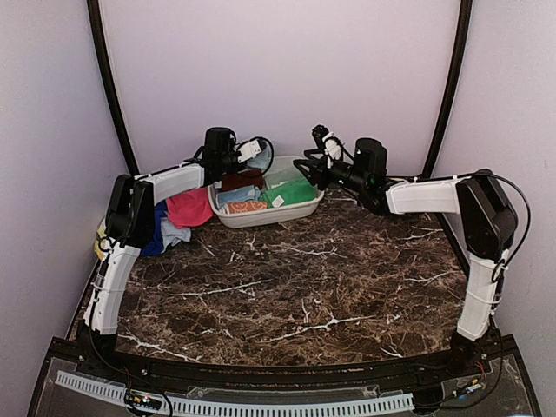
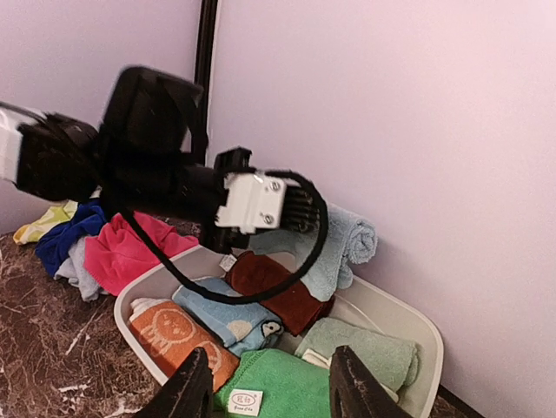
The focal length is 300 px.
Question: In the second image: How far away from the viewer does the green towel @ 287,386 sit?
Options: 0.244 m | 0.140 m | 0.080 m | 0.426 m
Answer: 0.244 m

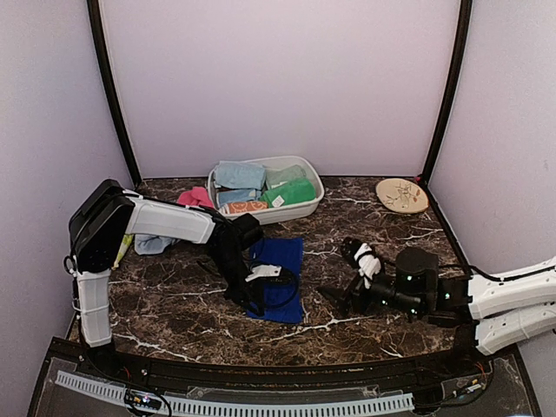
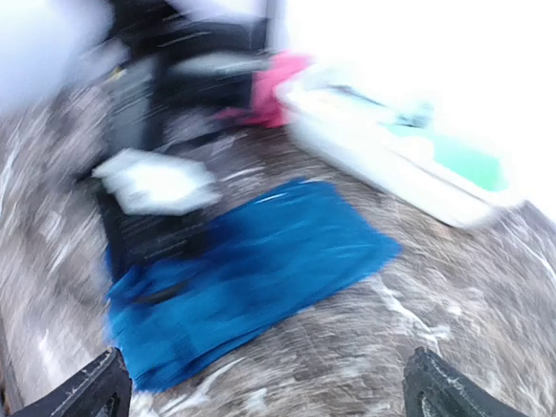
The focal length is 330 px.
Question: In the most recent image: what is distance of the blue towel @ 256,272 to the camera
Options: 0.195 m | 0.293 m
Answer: 0.293 m

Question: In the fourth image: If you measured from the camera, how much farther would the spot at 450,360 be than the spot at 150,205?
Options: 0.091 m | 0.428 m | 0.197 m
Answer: 0.091 m

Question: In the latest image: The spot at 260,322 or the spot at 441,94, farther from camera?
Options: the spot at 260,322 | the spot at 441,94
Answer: the spot at 441,94

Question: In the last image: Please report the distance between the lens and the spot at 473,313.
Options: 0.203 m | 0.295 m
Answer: 0.295 m

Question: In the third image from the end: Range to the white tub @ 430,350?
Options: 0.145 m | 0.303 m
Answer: 0.303 m

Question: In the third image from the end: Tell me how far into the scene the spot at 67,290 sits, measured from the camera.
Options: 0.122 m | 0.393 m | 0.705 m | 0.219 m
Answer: 0.393 m

